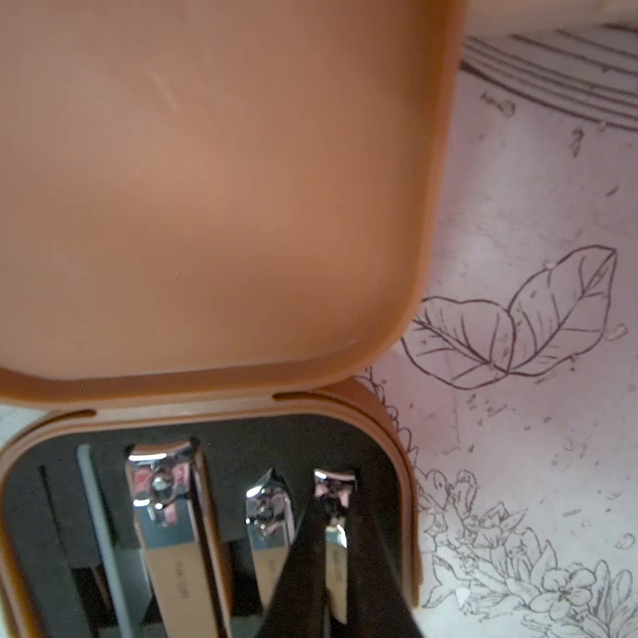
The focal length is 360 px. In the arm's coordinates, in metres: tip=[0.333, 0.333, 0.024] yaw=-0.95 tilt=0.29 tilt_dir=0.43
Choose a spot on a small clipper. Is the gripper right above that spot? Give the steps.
Small clipper: at (333, 491)
Where the gripper would land: (338, 515)
Gap right in the image ≈ -0.001 m
Gap up in the image ≈ 0.008 m
Image right, in the arm's axes = (cos(yaw), sin(yaw)) = (cos(-0.95), sin(-0.95)) = (0.582, -0.813)
Image up, in the arm's axes = (-sin(yaw), cos(yaw)) = (0.813, 0.582)
Move = gap right × image right + gap up × image up = -0.001 × (0.582, -0.813) + 0.008 × (0.813, 0.582) = (0.006, 0.005) m
New position = tip + move = (0.333, 0.333) + (0.006, 0.005) = (0.339, 0.338) m
Distance to move = √(0.006² + 0.005²) = 0.008 m
Lined up (within 0.02 m)? 0.008 < 0.02, so yes
